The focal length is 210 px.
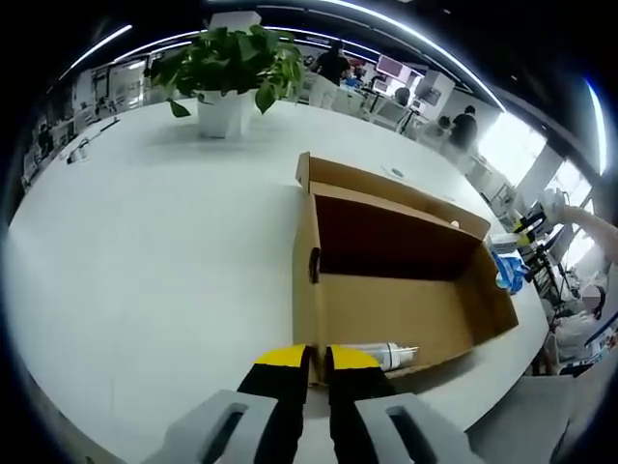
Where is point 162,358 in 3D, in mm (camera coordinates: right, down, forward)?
(-148, 101, 131)

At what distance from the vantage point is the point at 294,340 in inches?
6.78

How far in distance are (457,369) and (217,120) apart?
0.652 metres

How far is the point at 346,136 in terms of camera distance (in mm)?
596

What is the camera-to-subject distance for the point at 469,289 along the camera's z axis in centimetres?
27.0

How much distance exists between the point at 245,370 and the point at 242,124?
1.664 feet

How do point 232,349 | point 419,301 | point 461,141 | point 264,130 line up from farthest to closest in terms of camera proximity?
point 461,141, point 264,130, point 419,301, point 232,349

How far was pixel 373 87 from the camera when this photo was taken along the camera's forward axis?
7.622 feet

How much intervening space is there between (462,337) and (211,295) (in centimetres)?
33.9

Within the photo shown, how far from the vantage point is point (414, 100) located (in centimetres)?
244.6

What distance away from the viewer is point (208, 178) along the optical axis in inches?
11.66

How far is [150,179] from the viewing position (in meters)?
0.259

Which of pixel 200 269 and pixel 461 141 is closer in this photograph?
pixel 200 269

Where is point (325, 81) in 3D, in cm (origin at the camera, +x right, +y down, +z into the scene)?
(8.7, -210.0, 187.5)

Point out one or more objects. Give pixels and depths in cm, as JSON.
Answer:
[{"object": "shoe box", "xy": [386, 290], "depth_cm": 23.4}, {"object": "small bottle", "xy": [381, 355], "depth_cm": 16.7}, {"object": "white table", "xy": [145, 241], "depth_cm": 19.4}]

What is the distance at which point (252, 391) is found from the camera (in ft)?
0.205

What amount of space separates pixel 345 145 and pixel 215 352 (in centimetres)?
58.1

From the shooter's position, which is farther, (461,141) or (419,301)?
(461,141)
